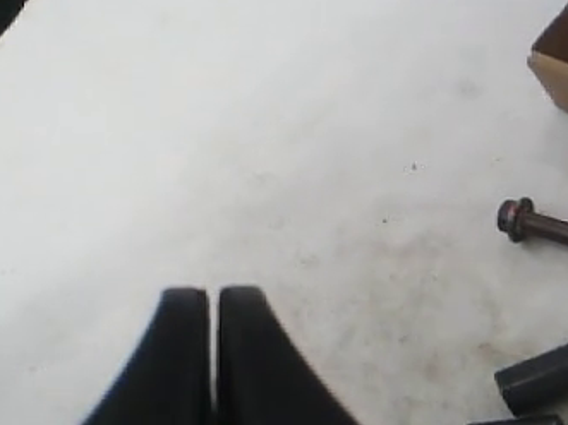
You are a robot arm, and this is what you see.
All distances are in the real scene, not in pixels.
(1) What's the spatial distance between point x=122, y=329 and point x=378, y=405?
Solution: Roughly 0.164 m in a straight line.
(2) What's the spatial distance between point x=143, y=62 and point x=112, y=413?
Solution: Roughly 0.555 m in a straight line.
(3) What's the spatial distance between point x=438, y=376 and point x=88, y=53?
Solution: Roughly 0.415 m in a straight line.
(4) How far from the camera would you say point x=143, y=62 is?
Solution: 0.617 m or so.
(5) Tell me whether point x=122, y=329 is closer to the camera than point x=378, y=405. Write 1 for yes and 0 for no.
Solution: 0
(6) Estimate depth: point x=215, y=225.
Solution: Somewhere near 0.485 m.
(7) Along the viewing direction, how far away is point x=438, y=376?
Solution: Its depth is about 0.373 m.
